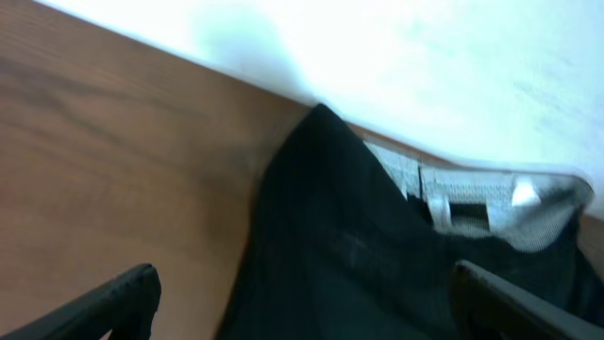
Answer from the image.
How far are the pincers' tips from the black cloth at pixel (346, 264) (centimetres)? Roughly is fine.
~24 centimetres
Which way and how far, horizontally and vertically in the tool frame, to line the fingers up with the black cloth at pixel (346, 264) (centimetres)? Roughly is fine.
4 centimetres to the right, 16 centimetres down
